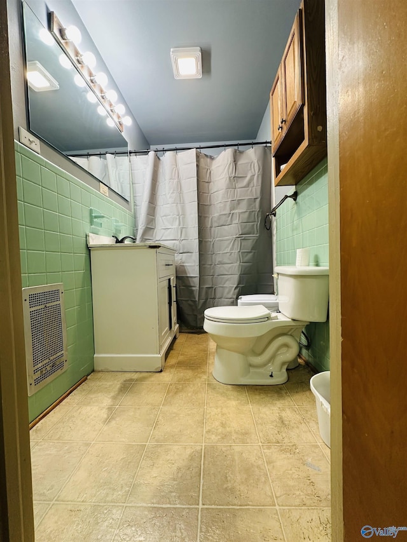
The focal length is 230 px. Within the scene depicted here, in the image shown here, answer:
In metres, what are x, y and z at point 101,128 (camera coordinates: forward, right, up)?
(1.86, -0.83, 1.16)

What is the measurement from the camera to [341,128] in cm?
42

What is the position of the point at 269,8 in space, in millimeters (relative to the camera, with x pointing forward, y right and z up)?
(1464, 421, 1679)

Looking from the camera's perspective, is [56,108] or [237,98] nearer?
[56,108]

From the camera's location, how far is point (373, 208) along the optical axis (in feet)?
1.20

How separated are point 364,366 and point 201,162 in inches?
91.2

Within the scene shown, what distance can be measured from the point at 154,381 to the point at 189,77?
2401 millimetres

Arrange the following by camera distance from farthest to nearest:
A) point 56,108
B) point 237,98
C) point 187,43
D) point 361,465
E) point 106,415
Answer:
point 237,98
point 187,43
point 56,108
point 106,415
point 361,465

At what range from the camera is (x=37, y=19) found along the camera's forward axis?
3.84 feet

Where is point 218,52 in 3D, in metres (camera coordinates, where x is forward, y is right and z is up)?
(1.75, 0.11, 1.67)

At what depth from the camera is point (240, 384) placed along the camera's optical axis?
53.2 inches

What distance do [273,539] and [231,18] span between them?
2536mm

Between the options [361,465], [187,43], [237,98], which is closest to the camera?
[361,465]

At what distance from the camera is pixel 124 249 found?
1549 mm

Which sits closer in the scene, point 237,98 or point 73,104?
point 73,104

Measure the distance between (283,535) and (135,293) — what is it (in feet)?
4.24

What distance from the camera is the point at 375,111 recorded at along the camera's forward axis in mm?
356

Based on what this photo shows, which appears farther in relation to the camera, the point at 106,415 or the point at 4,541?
the point at 106,415

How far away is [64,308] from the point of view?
1.28m

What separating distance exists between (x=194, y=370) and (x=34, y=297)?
3.39ft

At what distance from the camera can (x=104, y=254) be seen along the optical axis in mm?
1558

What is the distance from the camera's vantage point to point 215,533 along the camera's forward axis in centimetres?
60

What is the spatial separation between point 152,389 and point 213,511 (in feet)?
2.47
